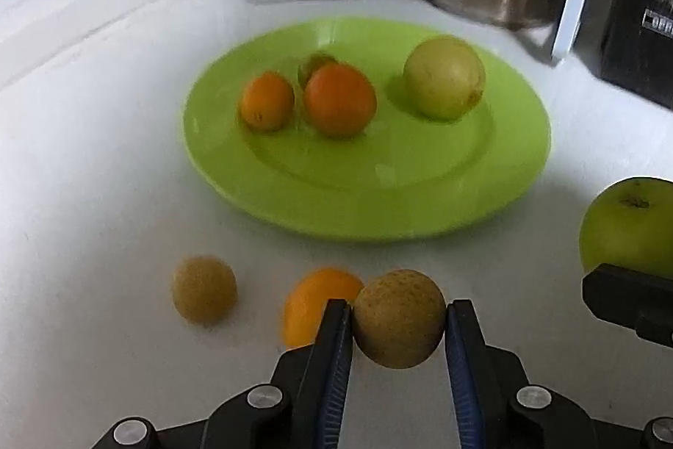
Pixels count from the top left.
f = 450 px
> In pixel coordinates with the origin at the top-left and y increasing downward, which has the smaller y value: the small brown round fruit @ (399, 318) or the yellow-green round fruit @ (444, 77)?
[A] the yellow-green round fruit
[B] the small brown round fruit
A
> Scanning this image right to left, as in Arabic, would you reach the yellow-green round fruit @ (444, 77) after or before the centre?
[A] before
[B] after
A
